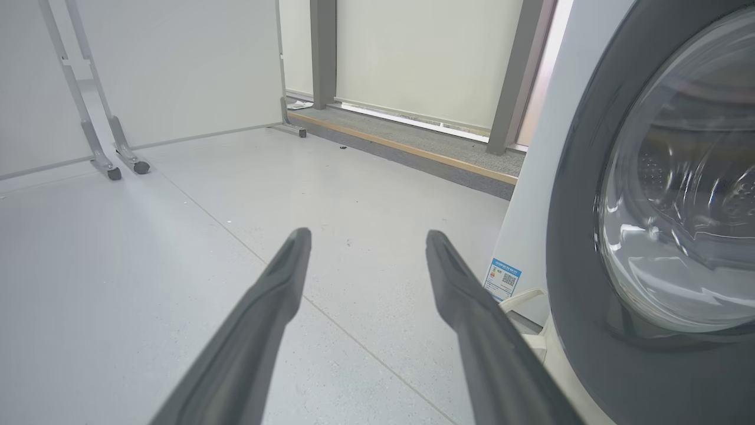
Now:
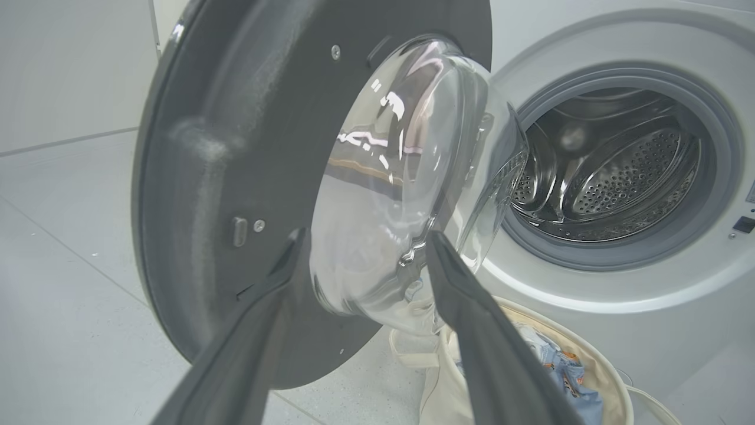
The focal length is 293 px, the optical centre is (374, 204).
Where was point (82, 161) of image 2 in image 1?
[219, 151]
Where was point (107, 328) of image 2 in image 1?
[238, 278]
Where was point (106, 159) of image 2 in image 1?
[236, 150]
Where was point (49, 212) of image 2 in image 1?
[196, 188]
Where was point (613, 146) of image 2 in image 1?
out of view
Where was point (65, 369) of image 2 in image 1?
[206, 304]
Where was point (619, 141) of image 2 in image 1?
out of view
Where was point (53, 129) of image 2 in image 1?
[199, 125]
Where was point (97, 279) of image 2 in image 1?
[231, 240]
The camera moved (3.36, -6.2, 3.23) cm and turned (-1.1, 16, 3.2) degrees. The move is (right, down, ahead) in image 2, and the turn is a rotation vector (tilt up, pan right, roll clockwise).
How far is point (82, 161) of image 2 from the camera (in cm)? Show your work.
Same point in image 1: (219, 151)
Lens distortion: too large to triangulate
Depth by eye ≈ 121.5 cm
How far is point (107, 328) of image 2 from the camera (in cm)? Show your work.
Same point in image 1: (238, 278)
Lens distortion: too large to triangulate
Depth by eye ≈ 59.8 cm
